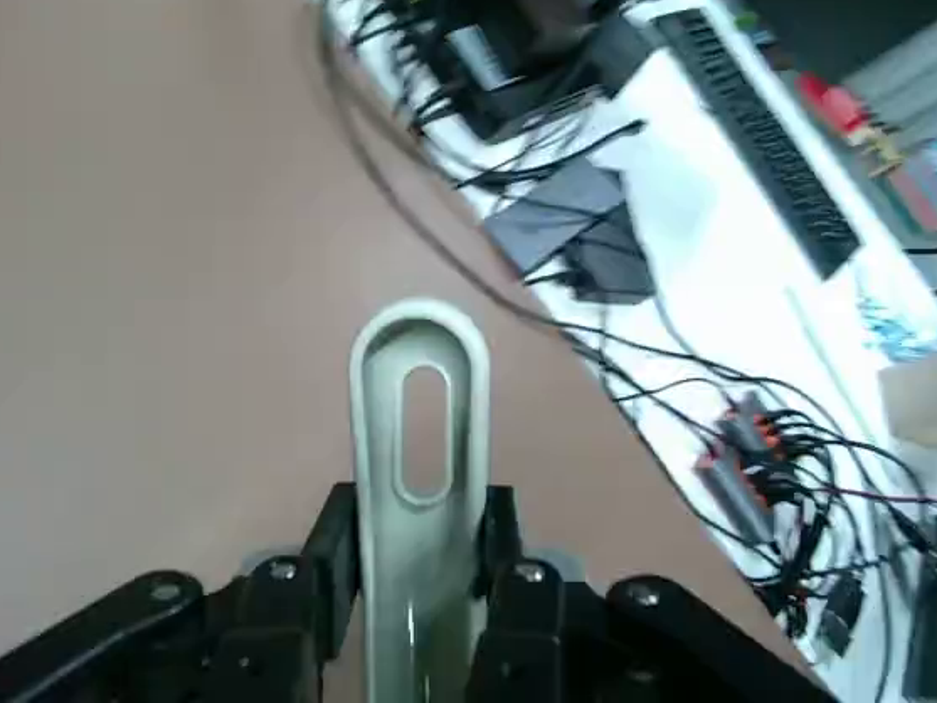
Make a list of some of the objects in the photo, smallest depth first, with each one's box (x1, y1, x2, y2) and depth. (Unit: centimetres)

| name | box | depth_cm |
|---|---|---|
| black electronic device | [483, 156, 626, 276] | 63.3 |
| black electronic device | [693, 446, 776, 543] | 63.7 |
| black cable | [458, 119, 646, 192] | 66.3 |
| black electronic device | [560, 202, 656, 304] | 66.4 |
| black keyboard | [654, 10, 860, 278] | 93.8 |

